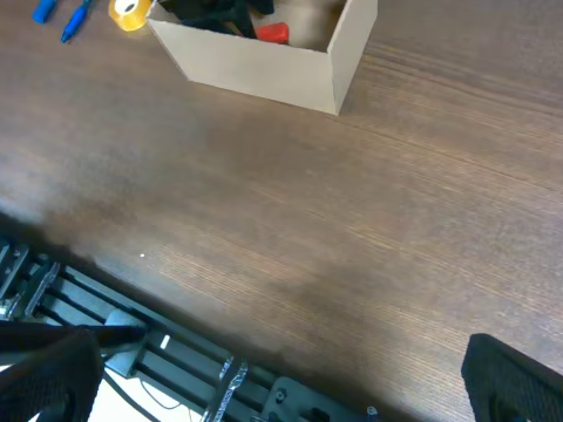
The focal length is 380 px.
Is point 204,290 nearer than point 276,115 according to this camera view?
Yes

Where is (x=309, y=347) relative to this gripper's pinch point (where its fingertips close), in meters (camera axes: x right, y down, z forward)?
(0.025, 0.090, 0.252)

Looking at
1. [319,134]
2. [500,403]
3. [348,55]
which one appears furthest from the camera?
[319,134]

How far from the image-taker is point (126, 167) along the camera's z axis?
0.448m

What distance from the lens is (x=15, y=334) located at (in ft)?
0.725

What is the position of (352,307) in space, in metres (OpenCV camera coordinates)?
(0.065, 0.089, 0.348)

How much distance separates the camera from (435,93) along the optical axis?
1.281ft

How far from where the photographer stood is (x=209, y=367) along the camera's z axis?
1.130 ft

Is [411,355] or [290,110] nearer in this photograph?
[411,355]

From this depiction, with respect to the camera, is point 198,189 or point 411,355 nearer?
point 411,355

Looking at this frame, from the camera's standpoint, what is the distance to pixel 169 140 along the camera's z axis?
17.54 inches

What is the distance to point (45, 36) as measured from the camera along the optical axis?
543mm

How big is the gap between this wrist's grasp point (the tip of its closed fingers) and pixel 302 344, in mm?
270

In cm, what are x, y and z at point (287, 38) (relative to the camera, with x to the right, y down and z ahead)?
(0.7, -18.6, 40.7)

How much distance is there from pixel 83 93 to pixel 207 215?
255mm

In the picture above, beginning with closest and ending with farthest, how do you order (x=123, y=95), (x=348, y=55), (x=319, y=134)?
(x=348, y=55)
(x=319, y=134)
(x=123, y=95)

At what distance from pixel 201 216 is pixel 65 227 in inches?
6.69

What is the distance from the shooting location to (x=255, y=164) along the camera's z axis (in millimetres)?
412

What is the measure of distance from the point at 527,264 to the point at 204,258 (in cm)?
30.0

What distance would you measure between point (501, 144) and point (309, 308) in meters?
0.241

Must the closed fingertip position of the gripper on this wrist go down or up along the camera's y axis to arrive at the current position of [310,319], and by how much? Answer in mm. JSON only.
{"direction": "down", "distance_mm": 66}

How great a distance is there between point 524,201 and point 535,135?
67 millimetres

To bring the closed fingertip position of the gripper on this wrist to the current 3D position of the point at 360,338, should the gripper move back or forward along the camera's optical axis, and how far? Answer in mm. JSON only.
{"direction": "forward", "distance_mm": 245}

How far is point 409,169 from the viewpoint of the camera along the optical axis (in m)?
0.374

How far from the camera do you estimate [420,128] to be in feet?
1.257

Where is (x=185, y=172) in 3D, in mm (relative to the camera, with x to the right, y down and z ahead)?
(-107, -43, 427)

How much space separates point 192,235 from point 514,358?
1.171 feet
